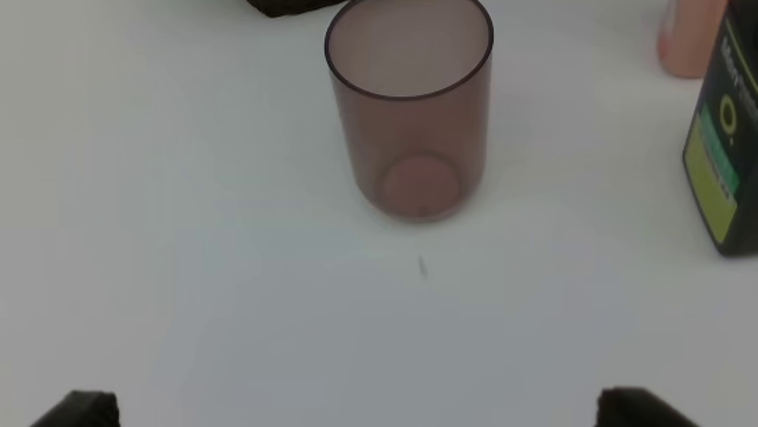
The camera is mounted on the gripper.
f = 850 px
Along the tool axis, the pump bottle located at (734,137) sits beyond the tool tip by 21 centimetres.
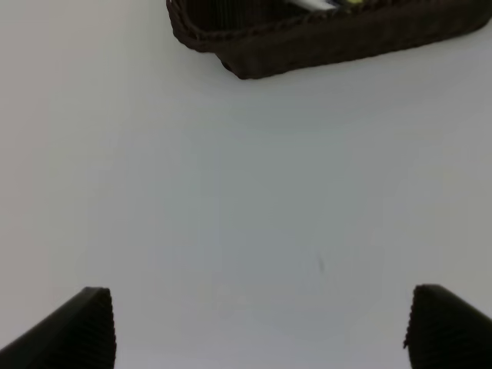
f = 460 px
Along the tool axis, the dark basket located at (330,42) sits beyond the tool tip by 32 centimetres.
